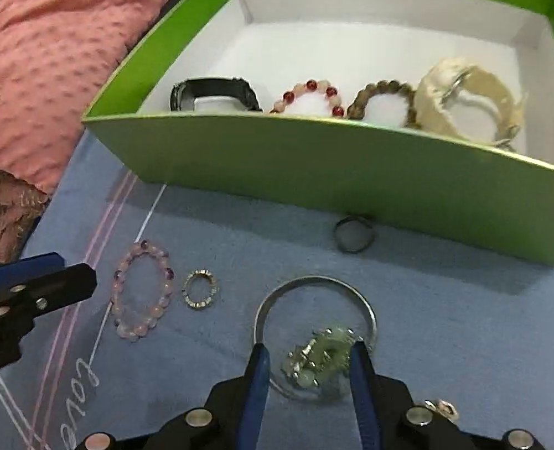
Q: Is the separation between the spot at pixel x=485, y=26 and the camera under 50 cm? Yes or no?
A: Yes
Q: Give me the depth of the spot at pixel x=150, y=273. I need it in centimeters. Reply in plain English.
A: The distance between the lens and the spot at pixel x=150, y=273 is 20.2 cm.
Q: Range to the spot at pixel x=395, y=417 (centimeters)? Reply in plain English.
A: Relative to the camera, the spot at pixel x=395, y=417 sits at a depth of 7.2 cm.
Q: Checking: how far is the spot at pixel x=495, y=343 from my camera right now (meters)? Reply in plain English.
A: Along the camera's viewing axis, the spot at pixel x=495, y=343 is 0.128 m out.
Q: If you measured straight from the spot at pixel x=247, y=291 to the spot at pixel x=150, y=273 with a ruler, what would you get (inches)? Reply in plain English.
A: The distance separating the spot at pixel x=247, y=291 and the spot at pixel x=150, y=273 is roughly 2.7 in.
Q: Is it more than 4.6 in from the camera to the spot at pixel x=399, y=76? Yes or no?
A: Yes
